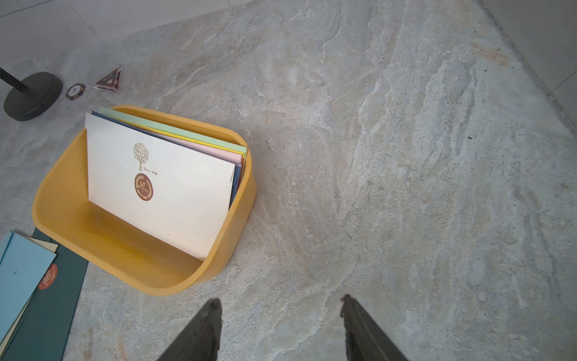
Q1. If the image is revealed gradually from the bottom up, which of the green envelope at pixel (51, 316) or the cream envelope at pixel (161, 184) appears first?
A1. The green envelope.

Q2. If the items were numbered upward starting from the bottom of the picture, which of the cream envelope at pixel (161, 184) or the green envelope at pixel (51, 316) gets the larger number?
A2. The cream envelope.

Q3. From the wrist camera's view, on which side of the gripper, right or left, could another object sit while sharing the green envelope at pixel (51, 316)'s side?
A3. Left.

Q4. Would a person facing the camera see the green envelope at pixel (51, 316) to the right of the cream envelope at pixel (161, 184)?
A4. Yes.

